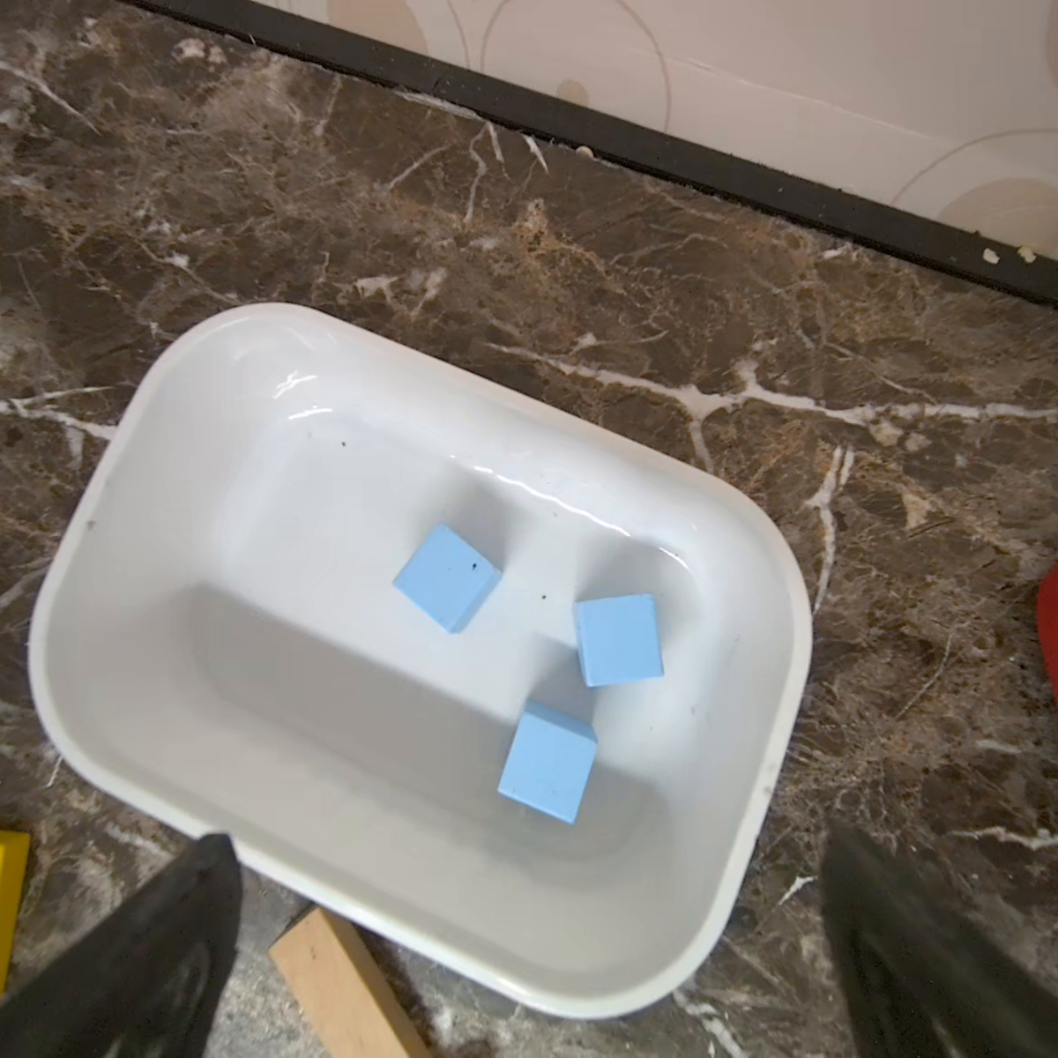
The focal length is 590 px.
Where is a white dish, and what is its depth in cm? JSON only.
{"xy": [142, 568], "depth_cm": 23.2}
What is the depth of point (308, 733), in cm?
24.8
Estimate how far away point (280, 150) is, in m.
0.293
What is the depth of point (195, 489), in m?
0.248
